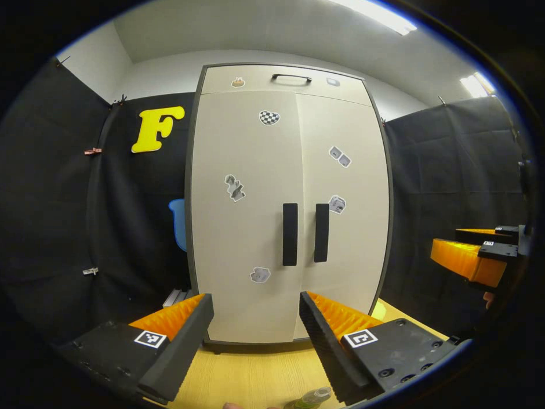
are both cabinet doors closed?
Yes, both doors are shut.

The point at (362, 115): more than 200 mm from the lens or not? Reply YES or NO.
YES

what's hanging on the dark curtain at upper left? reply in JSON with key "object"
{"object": "yellow letter F"}

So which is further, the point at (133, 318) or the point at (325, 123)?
point at (133, 318)

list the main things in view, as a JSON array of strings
["cabinet", "black door handles", "drawer handle", "stickers", "yellow letter F", "blue letter-like shape", "black curtains", "gripper jaws", "ceiling lights", "wood-look surface"]

